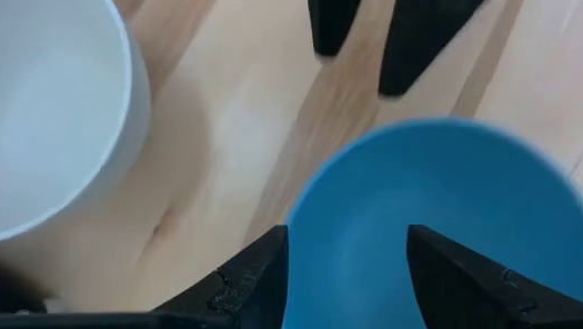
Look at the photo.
Prompt: Do you think pixel 59,327 or pixel 158,8 is closer to the camera?
Response: pixel 59,327

Prompt: quick q: pixel 311,289 under 20 inches from the cam? Write 1 for yes and 0 for no.
Response: 1

Prompt: At what distance from the camera does pixel 43,278 appear? Answer in inches. Round it. Digits only.
Response: 9

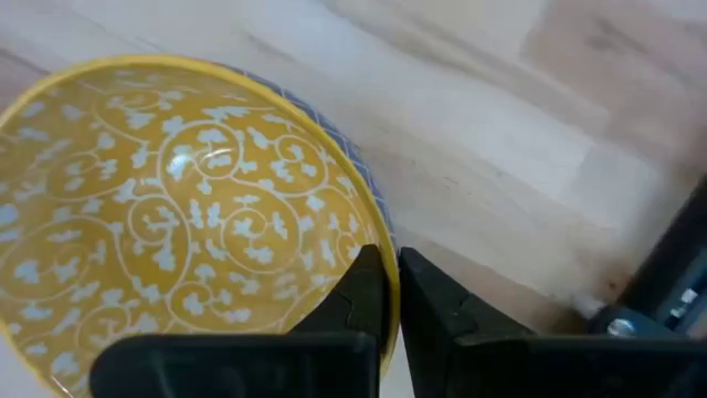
Prompt: Do you think pixel 70,281 or pixel 214,49 is closer to the camera?
Response: pixel 70,281

Prompt: quick q: pixel 479,289 under 5 inches from the cam? Write 1 for yes and 0 for no.
Response: 0

Prompt: At what distance from the camera does pixel 513,175 appear? Answer in inches. Round it. Digits only.
Response: 7

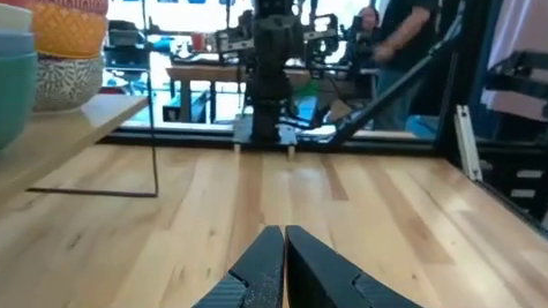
Prompt: Do you think pixel 337,202 or pixel 516,114 is closer to the camera?
Response: pixel 337,202

Prompt: quick q: pixel 208,226 under 10 inches from the cam? Write 1 for yes and 0 for no.
Response: 0

Prompt: At what distance from the camera does pixel 539,16 appear? Answer in inches. Round it. Digits only.
Response: 105

